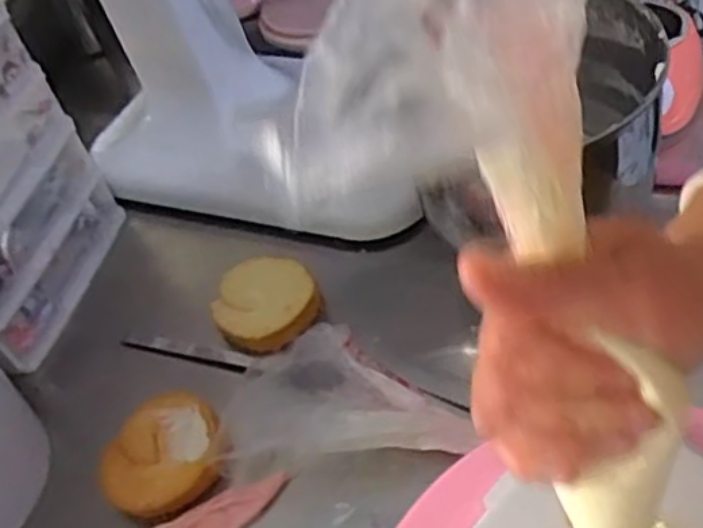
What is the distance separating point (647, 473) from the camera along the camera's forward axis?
27.7 cm

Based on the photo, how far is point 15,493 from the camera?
68.6cm

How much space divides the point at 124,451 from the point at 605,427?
1.603 feet

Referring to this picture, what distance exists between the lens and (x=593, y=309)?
0.249m

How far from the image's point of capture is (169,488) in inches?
25.06

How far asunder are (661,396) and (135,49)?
0.677 m

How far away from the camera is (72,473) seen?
2.489 ft

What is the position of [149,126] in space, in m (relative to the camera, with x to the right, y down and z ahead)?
(-0.185, -0.135, 0.842)

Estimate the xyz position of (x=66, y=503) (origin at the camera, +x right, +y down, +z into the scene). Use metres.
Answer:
(-0.224, 0.196, 0.750)

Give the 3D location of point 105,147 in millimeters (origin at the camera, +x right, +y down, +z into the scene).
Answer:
(-244, -124, 920)

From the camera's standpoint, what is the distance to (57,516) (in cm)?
74.5

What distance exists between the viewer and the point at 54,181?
796 mm

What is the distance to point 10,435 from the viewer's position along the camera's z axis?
68.0 cm

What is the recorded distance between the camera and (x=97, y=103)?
3.602 ft
